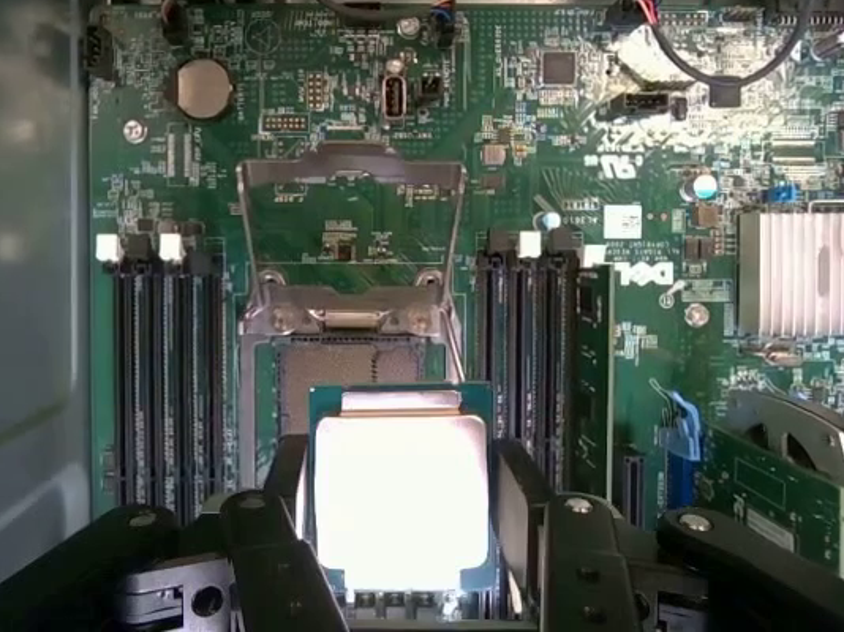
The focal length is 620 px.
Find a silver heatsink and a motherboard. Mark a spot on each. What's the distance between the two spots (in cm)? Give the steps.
Silver heatsink: pixel (798, 256), depth ≈ 20.5 cm
Motherboard: pixel (492, 196), depth ≈ 21.5 cm
Difference in the image plane ≈ 10.2 cm
Depth difference = 21.5 - 20.5 = 1.0 cm
Straight-line distance = sqrt(difference in the image plane^2 + depth difference^2) = sqrt(10.2^2 + 1.0^2) = 10.2 cm
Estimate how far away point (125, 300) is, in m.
0.212
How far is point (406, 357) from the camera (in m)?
0.211
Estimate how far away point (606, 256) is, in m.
0.216
